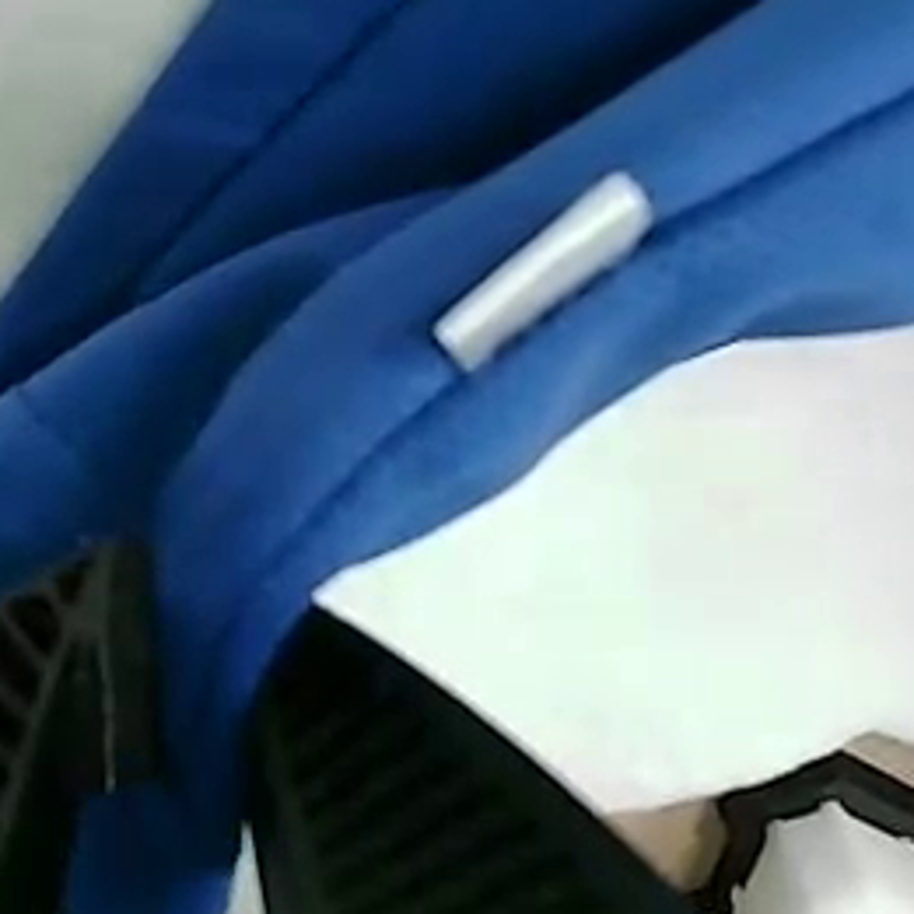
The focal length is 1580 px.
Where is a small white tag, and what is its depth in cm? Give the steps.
Pixel: (611, 215)
Edges: (449, 357), (642, 193)
Size in pixels = √((642 - 449)² + (357 - 193)²) = 253 px
True size ≈ 1.9 cm
Depth = focal length × true size / size in pixels = 1580 × 1.9 / 253 = 11.9 cm
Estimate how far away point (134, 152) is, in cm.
15.4
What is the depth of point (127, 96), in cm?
15.3
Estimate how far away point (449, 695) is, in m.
0.114
